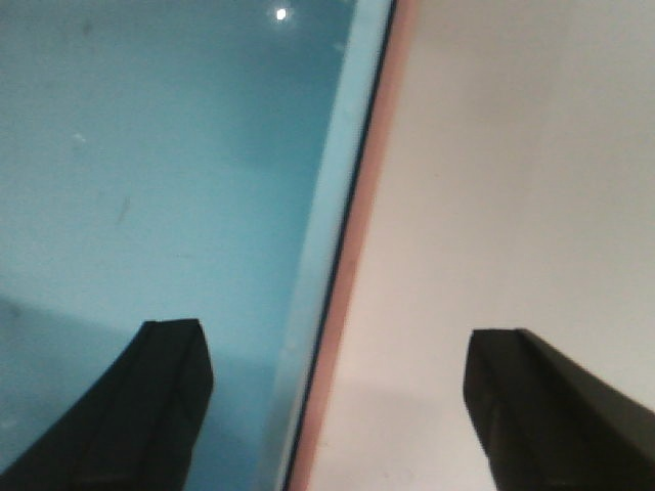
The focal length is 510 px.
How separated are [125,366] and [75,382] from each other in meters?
0.146

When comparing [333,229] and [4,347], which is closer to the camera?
[333,229]

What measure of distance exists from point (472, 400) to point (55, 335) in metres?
0.182

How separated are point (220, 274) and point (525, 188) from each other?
12.5cm

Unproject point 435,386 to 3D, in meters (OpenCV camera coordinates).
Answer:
(0.045, 0.065, 0.208)

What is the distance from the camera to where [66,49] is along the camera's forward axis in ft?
0.689

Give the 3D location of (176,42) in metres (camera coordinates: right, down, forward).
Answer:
(-0.060, -0.075, 0.203)

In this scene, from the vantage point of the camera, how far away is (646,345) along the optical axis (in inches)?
7.58

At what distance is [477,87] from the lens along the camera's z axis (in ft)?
0.642

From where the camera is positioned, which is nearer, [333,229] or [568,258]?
[333,229]

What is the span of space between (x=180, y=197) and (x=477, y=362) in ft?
0.460

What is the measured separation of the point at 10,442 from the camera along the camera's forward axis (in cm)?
22.2

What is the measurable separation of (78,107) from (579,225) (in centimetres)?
20.4

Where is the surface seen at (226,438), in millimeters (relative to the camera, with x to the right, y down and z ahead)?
(-42, 89, 216)

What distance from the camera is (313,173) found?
0.662ft

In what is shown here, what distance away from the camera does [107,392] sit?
91 mm

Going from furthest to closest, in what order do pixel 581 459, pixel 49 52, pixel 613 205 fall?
pixel 49 52 → pixel 613 205 → pixel 581 459

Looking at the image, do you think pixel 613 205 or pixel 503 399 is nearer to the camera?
pixel 503 399

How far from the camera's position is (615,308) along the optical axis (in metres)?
0.193

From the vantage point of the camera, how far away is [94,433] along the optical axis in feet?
0.262

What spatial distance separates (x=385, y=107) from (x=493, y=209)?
2.32 inches

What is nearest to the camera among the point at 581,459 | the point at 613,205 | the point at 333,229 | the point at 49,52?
the point at 581,459

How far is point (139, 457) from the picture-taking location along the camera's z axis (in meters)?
0.076
